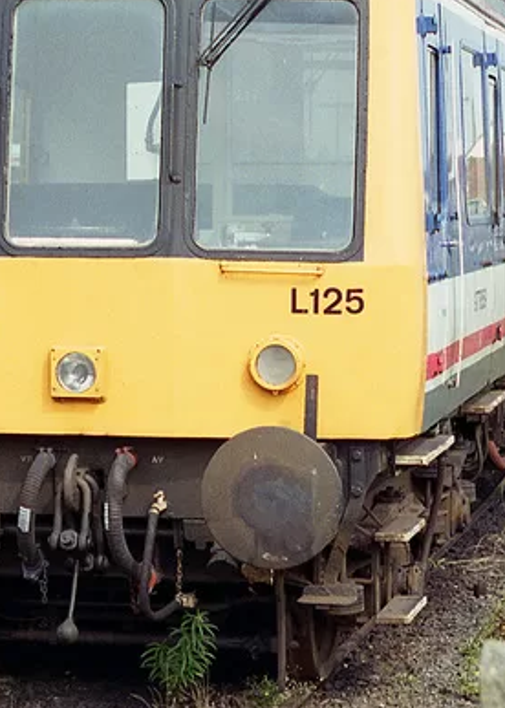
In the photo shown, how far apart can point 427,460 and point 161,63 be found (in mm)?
1780

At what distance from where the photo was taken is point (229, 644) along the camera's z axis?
7743 mm

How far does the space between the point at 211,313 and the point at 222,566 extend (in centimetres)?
97

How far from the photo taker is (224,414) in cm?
708

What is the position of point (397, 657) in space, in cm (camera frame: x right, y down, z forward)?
(63, 131, 855)

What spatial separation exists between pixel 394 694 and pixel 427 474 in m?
1.10

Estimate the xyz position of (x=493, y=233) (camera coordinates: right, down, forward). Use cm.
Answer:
(117, -59, 951)

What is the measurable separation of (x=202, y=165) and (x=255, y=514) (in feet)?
4.31

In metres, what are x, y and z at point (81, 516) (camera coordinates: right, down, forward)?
(-0.62, 0.59, 7.15)

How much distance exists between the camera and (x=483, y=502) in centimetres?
1232

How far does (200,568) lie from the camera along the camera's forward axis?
24.3 ft

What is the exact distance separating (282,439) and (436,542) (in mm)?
2810

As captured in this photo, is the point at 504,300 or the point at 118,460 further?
the point at 504,300

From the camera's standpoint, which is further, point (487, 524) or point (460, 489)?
point (487, 524)

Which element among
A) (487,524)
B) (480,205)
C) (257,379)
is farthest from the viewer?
(487,524)

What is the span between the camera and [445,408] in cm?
784

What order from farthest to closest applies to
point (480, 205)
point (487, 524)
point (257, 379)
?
point (487, 524), point (480, 205), point (257, 379)

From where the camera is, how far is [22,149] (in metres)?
7.29

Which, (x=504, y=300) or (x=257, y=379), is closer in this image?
(x=257, y=379)

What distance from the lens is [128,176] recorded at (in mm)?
7212

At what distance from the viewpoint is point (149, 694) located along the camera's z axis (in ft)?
26.1

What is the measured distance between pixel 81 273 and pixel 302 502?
3.92 ft

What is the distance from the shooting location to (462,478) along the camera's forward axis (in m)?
10.6
